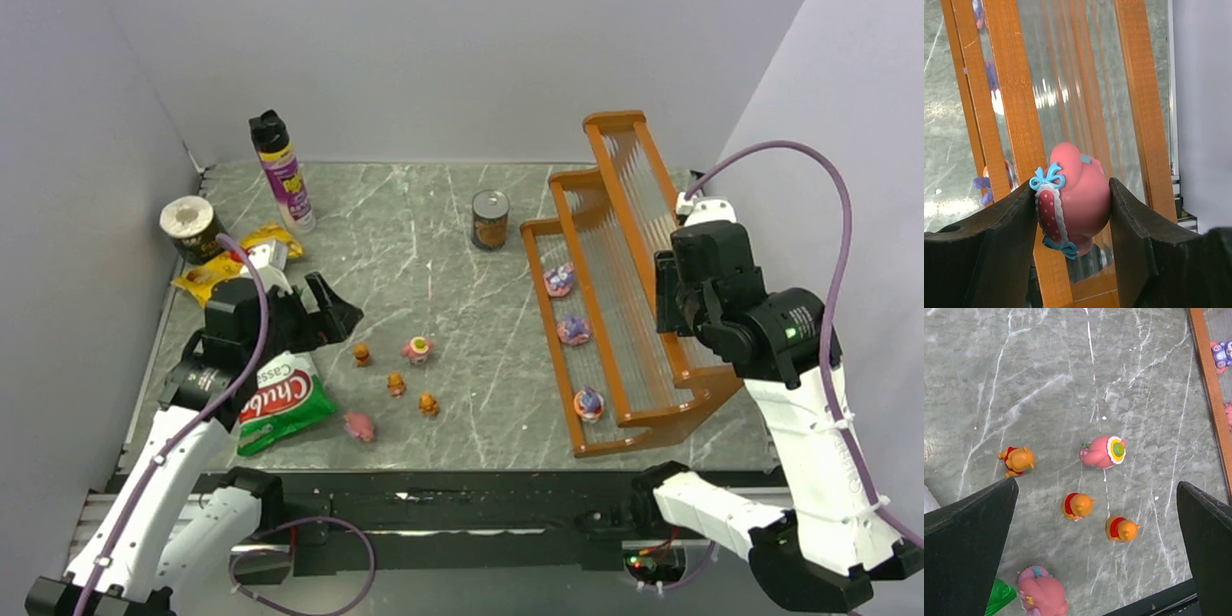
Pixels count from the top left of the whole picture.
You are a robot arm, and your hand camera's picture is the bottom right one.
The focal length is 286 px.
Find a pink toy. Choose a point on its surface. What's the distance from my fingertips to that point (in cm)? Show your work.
Where the fingertips would meet: pixel (1095, 486), depth ~ 14.9 cm
Pink toy: pixel (1044, 595), depth ~ 27.2 cm
Forward = object depth - fingertip depth = 27.2 - 14.9 = 12.3 cm
Right of the fingertips ~ -5.4 cm
Down from the fingertips ~ 12.1 cm
Straight-line distance = sqrt(forward**2 + right**2 + down**2) = sqrt(12.3**2 + (-5.4)**2 + 12.1**2) = 18.1 cm
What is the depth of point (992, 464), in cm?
31.2
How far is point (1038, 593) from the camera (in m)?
0.270
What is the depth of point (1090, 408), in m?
0.383
